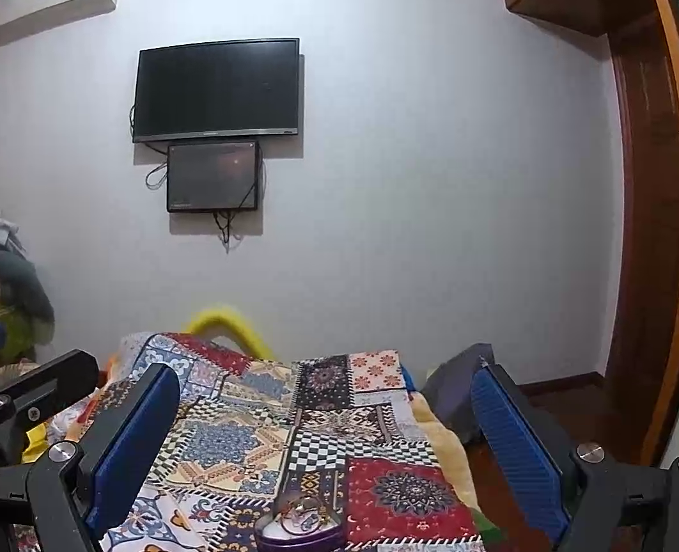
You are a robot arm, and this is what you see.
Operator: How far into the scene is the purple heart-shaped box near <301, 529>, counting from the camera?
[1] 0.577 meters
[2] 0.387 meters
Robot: [2]
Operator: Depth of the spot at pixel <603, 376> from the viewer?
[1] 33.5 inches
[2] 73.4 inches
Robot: [2]
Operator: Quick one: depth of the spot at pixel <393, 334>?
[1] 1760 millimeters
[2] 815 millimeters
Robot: [1]
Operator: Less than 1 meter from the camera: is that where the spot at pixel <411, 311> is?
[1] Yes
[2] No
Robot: [2]
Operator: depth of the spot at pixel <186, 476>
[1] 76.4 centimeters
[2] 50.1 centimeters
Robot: [2]
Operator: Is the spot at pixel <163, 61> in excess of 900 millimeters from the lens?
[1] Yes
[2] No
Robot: [1]
